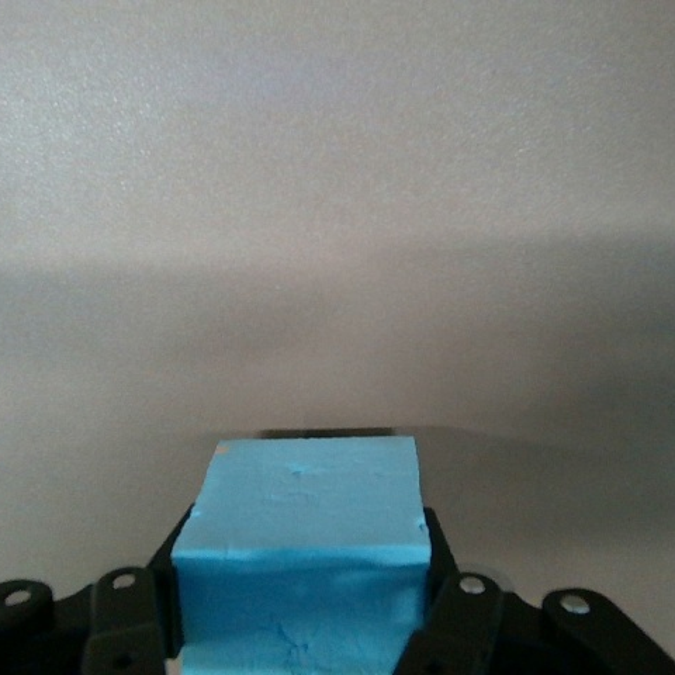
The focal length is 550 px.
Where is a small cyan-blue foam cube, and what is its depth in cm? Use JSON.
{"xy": [303, 551], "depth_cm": 12.1}
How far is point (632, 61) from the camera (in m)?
0.158
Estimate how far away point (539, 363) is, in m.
0.181
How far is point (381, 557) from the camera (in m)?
0.121
